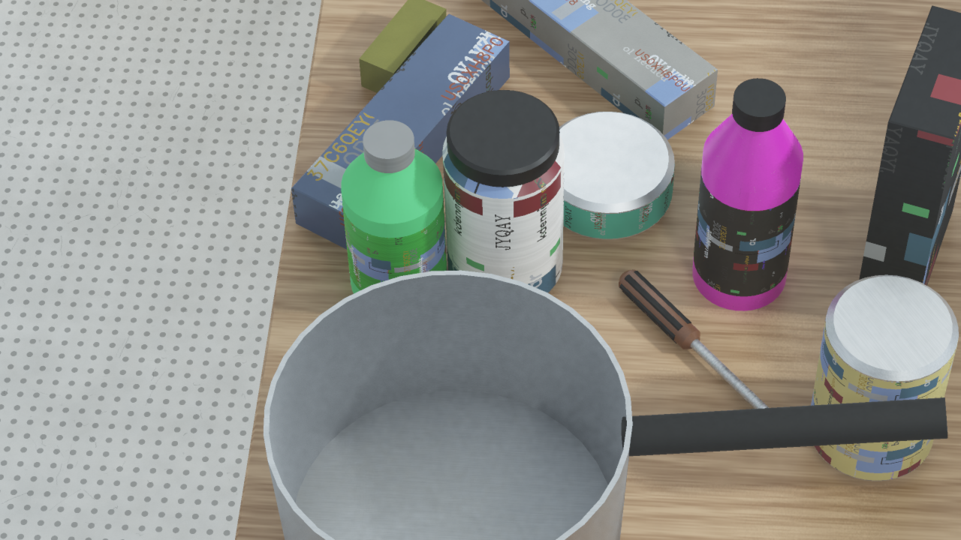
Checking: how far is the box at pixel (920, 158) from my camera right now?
Roughly 4 feet.
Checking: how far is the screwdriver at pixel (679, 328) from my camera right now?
Roughly 5 feet.
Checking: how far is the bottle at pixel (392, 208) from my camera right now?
Roughly 4 feet.
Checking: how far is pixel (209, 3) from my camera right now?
Roughly 9 feet.
